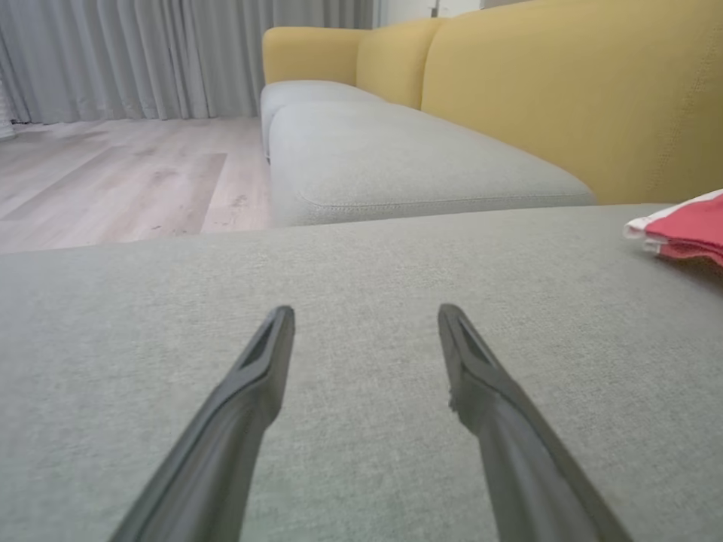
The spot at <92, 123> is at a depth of 9.4 ft.
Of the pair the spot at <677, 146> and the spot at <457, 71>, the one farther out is the spot at <457, 71>.
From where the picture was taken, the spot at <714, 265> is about 1.0 ft away.
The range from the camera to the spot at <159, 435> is 0.5 ft.
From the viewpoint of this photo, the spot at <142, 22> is 9.3 ft away.
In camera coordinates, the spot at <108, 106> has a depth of 9.9 ft.
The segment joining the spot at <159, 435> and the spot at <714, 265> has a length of 1.4 ft.
